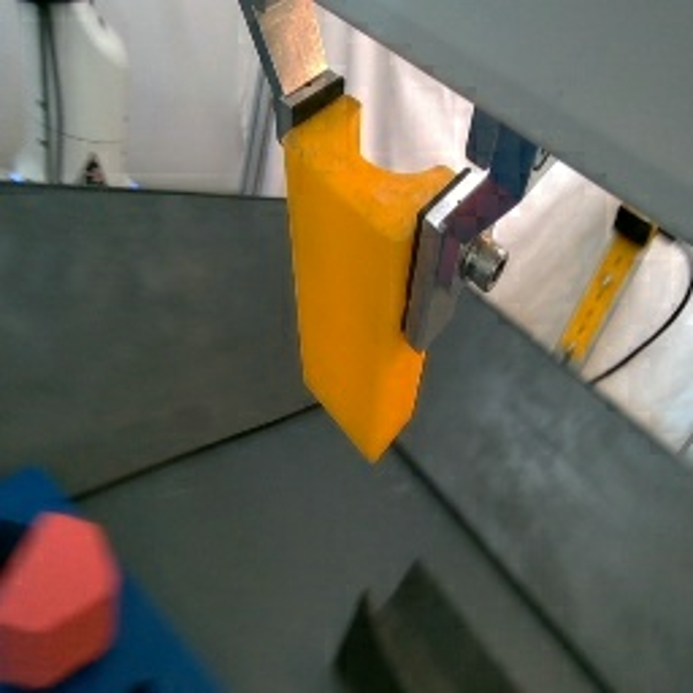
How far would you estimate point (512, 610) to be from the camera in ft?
1.489

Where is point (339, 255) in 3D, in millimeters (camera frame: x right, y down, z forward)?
(0, -21, 129)

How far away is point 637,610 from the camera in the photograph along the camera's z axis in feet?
1.421

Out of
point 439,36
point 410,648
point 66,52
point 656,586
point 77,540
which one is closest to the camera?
point 439,36

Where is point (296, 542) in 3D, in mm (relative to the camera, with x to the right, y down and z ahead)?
(-42, 144, 420)

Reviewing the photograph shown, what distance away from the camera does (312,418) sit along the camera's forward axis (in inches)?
21.84

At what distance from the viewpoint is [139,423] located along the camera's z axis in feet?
1.339

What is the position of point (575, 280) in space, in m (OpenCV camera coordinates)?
(0.339, -0.074, 0.603)

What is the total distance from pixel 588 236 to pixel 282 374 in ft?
1.450

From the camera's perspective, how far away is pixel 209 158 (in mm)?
1034

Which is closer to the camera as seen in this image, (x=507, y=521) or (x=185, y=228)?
(x=185, y=228)

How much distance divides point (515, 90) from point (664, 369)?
62.9cm

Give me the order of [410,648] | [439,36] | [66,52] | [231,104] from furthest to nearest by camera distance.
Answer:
[231,104] → [66,52] → [410,648] → [439,36]

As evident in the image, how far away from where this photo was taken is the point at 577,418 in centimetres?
51.6

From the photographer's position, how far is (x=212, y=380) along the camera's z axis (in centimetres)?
46.4

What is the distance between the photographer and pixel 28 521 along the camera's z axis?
29.4cm

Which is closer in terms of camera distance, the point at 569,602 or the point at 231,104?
the point at 569,602

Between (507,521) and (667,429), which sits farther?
(667,429)

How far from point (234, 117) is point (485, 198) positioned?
105.4cm

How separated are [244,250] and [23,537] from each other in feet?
0.993

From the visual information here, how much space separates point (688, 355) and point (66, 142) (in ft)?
2.610

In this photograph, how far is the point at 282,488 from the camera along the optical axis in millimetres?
460

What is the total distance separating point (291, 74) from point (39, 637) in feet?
0.767
